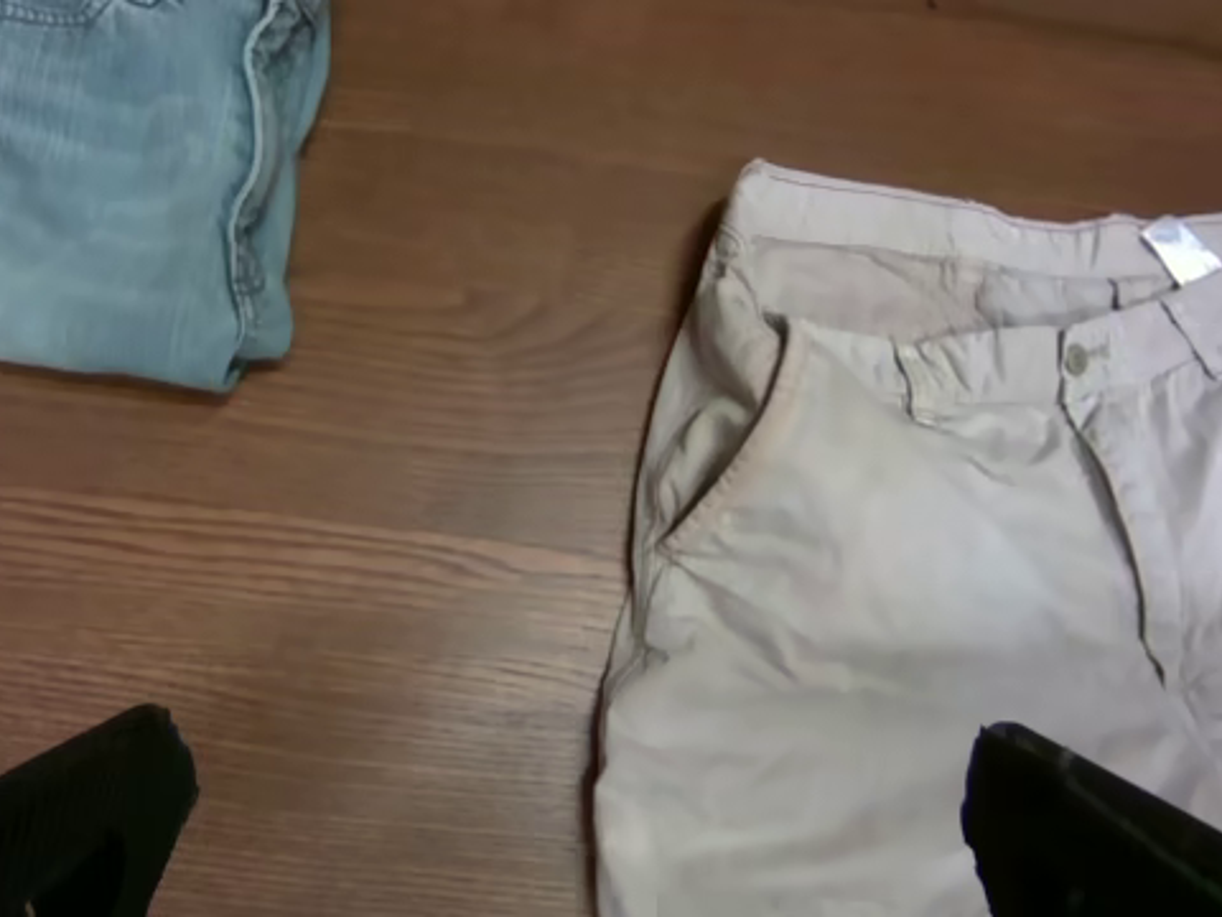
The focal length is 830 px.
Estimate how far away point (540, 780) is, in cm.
34.5
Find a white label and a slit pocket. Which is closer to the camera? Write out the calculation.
White label: pixel (1172, 248), depth ≈ 47.4 cm
Slit pocket: pixel (716, 485), depth ≈ 34.1 cm
Compare the depths: 34.1 < 47.4
Closer to the camera: slit pocket
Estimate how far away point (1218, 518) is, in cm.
42.1
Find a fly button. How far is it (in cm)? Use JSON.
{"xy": [1078, 362], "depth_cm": 42.9}
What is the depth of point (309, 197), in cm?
40.9
